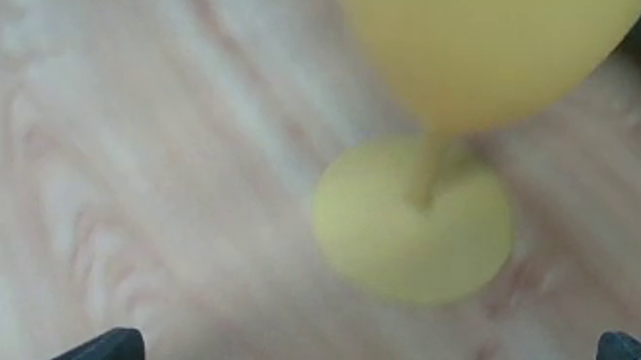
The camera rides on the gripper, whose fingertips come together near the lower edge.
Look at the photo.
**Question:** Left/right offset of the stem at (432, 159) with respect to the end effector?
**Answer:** It's 0.017 meters to the right.

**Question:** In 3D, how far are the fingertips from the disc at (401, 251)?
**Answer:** About 0.122 meters.

